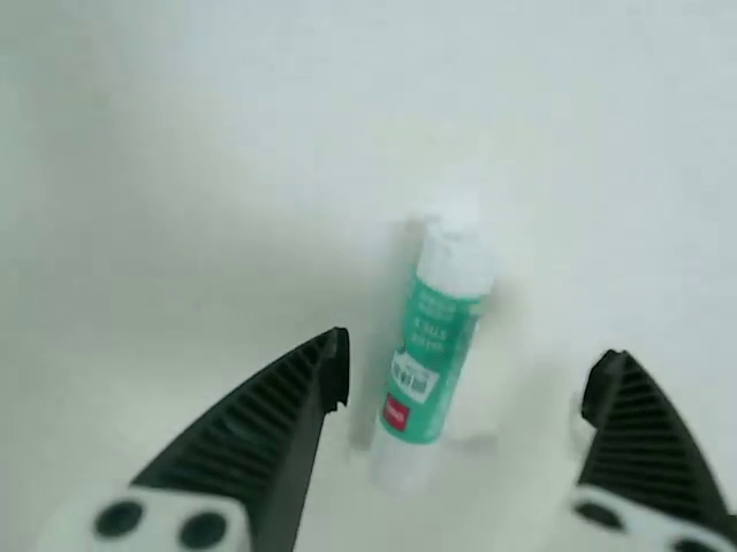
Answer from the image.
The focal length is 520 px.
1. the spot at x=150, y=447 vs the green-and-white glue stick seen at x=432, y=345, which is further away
The spot at x=150, y=447
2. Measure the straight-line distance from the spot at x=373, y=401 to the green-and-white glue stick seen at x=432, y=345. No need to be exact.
4 centimeters
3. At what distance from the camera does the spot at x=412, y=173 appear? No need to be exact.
14 centimeters
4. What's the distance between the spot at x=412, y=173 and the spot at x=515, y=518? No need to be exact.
13 centimeters
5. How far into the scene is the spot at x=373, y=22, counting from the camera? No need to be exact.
12 centimeters
